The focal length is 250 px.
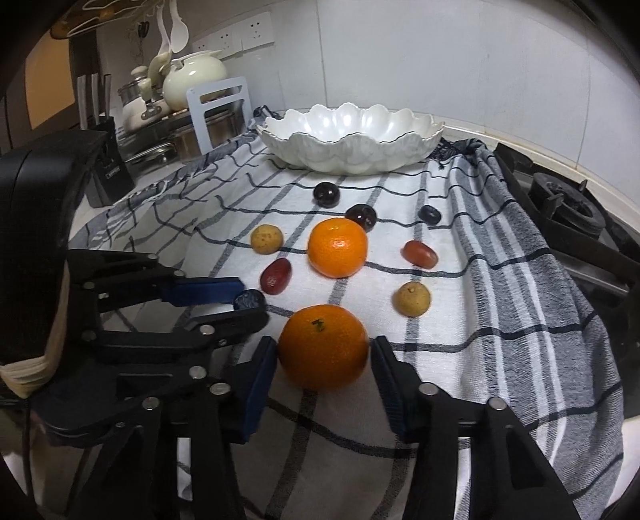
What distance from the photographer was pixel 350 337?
0.109 meters

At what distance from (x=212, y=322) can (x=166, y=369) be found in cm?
4.2

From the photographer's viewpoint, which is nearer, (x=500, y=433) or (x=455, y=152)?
(x=500, y=433)

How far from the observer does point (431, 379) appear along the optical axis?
0.119 metres

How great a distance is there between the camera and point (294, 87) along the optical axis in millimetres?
429

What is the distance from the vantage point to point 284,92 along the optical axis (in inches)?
17.49

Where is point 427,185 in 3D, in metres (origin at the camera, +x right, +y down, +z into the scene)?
(0.126, -0.109, 0.267)

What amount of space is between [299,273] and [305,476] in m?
0.138

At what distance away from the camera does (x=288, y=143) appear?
0.836 feet

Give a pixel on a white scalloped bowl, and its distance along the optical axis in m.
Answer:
[352, 136], 0.217 m

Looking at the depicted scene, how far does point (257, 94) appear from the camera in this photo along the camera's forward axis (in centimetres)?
46.1

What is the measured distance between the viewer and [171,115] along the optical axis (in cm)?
35.5

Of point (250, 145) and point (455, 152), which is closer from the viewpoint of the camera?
point (455, 152)

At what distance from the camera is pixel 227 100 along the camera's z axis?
15.48 inches

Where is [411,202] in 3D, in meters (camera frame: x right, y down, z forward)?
(0.093, -0.077, 0.242)

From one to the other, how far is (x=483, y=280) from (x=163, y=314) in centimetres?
23.9

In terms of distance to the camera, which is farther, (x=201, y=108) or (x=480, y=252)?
(x=201, y=108)

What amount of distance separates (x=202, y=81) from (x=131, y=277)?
0.483 m
